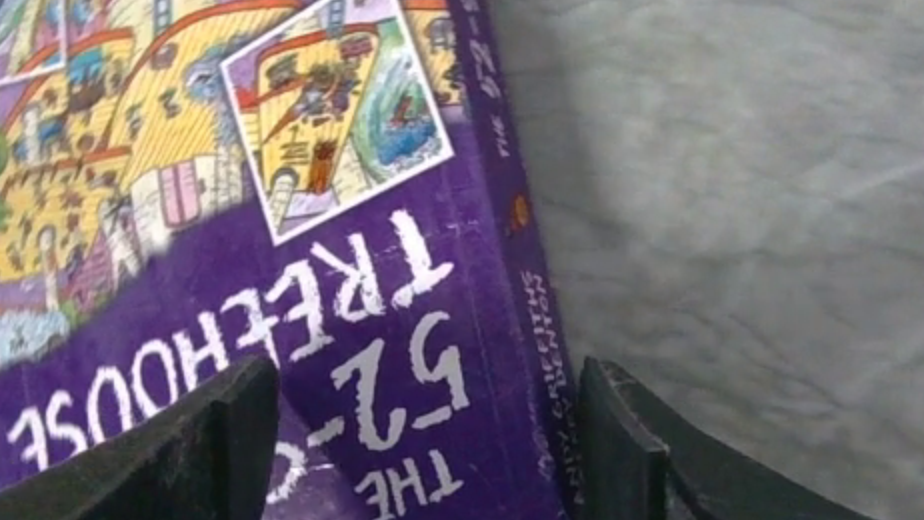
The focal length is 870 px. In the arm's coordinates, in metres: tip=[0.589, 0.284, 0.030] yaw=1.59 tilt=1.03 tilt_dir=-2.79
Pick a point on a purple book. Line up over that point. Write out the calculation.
Purple book: at (199, 131)
Where the gripper would land: (428, 376)
Gap right in the image ≈ -0.044 m
Gap up in the image ≈ 0.046 m
Image right, in the arm's axes = (cos(yaw), sin(yaw)) = (cos(1.59), sin(1.59)) = (-0.019, 1.000)
Image up, in the arm's axes = (-sin(yaw), cos(yaw)) = (-1.000, -0.019)
Move = gap right * image right + gap up * image up = -0.044 * (-0.019, 1.000) + 0.046 * (-1.000, -0.019) = (-0.045, -0.045) m
Target = tip + move = (0.589, 0.284) + (-0.045, -0.045) = (0.544, 0.239) m
Length of the move = sqrt((-0.045)^2 + (-0.045)^2) = 0.064 m
Already lined up (within 0.02 m)? 0.064 >= 0.02, so no
